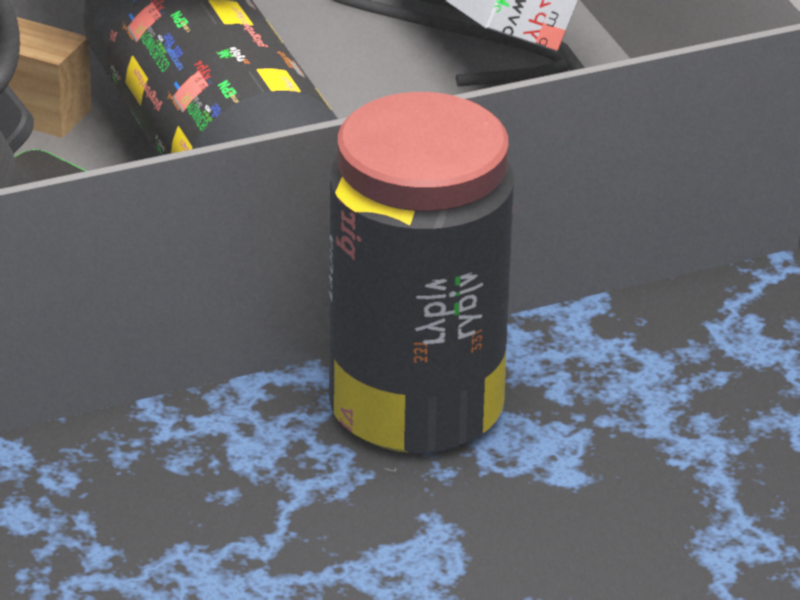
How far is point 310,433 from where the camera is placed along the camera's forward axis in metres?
1.416

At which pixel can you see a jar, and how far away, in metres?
(419, 271), 1.344 metres

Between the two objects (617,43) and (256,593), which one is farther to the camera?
(617,43)

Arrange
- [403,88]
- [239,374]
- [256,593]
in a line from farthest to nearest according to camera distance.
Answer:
[403,88]
[239,374]
[256,593]

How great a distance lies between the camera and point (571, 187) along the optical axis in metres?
1.460

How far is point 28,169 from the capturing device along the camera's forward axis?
1.555m

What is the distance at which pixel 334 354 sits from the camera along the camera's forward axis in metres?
1.399

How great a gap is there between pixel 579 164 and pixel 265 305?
0.151m

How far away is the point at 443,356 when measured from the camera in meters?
1.370

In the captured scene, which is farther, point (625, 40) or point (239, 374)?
point (625, 40)

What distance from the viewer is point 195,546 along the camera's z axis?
1355mm

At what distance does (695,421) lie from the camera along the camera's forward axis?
1.427 metres

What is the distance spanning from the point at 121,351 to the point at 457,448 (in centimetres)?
14.8

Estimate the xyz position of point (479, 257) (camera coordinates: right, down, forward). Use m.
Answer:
(0.032, -0.017, 1.350)

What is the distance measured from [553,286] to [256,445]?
0.545 ft

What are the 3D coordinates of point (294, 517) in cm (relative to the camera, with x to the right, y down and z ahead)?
(-4.3, 9.0, 137.1)

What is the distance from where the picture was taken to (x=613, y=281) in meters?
1.501

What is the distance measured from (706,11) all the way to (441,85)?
14.6 cm
